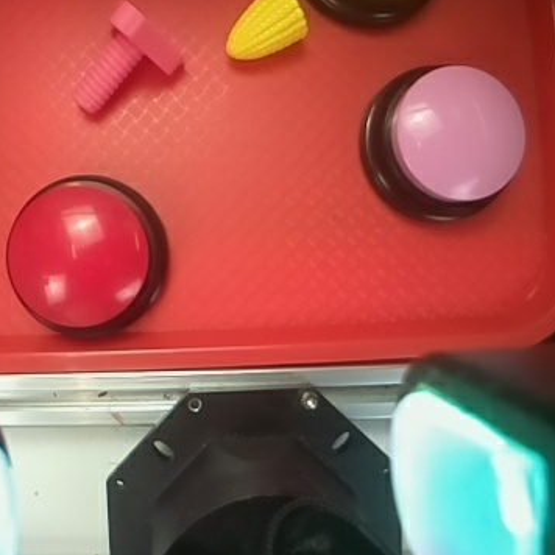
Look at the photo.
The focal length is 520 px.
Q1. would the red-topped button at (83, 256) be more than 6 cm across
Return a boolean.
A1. true

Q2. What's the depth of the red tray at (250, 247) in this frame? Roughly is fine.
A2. 29 cm from the camera.

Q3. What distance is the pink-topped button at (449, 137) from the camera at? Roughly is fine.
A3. Estimated at 26 cm.

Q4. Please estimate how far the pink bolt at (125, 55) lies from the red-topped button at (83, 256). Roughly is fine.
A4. The distance is about 11 cm.

